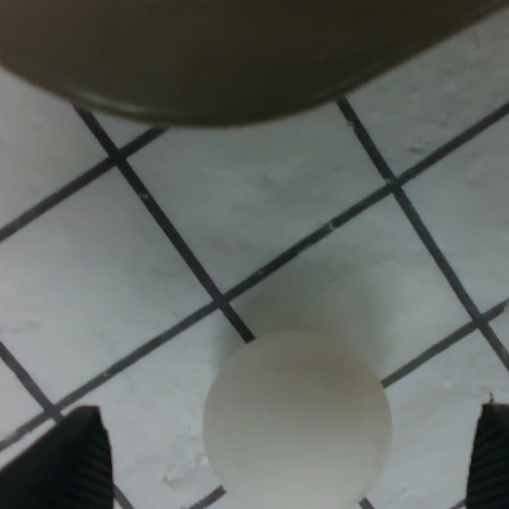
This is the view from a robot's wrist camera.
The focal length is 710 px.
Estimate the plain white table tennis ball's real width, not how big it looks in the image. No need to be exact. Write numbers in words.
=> four centimetres
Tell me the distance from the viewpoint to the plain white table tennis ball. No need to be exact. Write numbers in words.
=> thirteen centimetres
